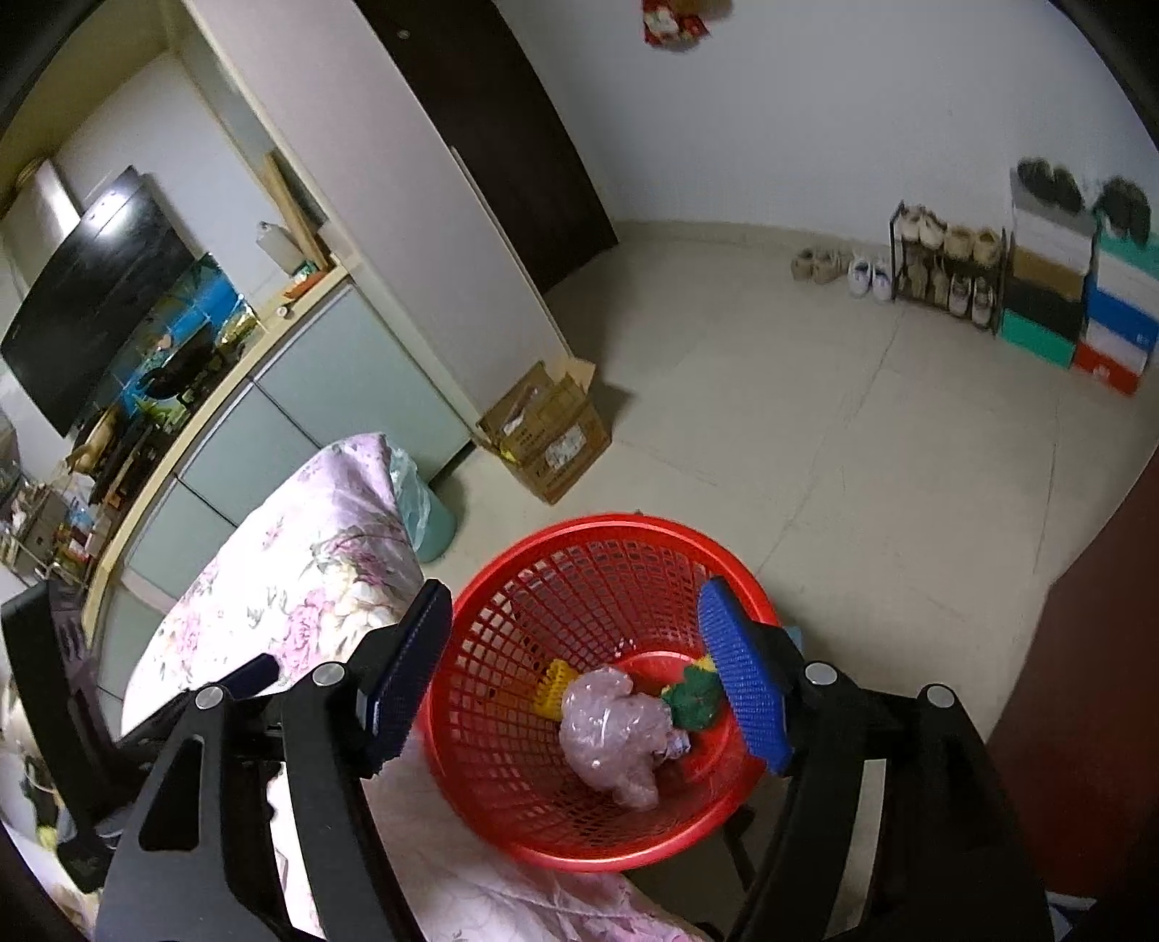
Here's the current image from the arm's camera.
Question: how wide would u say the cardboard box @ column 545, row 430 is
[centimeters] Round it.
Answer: roughly 30 cm

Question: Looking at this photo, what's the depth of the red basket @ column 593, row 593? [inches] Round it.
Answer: roughly 12 in

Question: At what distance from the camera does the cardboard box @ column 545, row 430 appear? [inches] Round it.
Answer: roughly 43 in

